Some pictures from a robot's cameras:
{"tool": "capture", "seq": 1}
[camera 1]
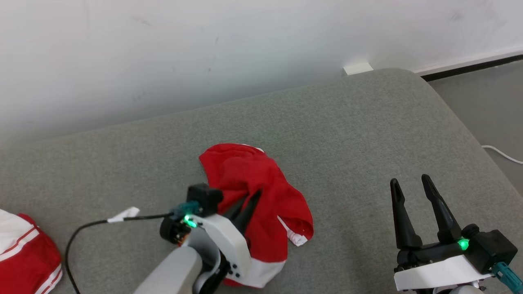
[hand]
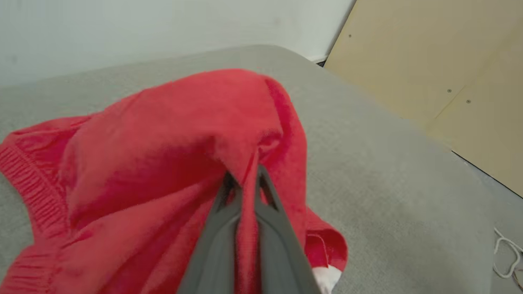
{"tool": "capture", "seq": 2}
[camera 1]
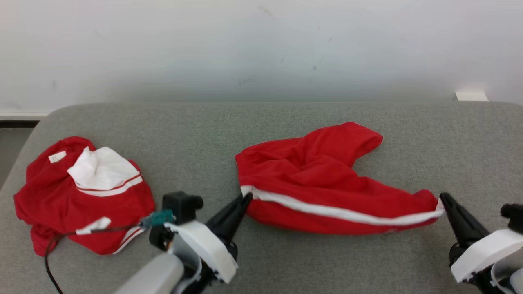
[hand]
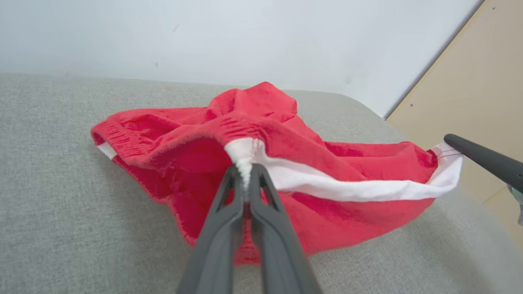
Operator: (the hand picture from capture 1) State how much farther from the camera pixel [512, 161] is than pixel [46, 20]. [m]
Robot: 0.756 metres
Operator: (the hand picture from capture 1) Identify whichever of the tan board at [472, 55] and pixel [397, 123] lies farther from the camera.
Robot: the tan board at [472, 55]
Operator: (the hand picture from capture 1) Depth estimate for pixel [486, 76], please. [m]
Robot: 1.095 metres
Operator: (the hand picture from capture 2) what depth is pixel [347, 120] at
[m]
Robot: 0.533 metres
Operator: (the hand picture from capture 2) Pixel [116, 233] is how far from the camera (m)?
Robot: 0.162 metres
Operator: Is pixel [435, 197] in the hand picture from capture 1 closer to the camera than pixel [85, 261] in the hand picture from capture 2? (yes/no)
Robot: no
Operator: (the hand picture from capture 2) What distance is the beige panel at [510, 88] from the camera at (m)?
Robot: 1.141 metres
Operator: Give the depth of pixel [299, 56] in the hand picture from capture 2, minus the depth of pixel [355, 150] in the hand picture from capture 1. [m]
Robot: 0.488 metres
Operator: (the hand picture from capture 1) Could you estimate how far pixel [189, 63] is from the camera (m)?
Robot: 0.402 metres
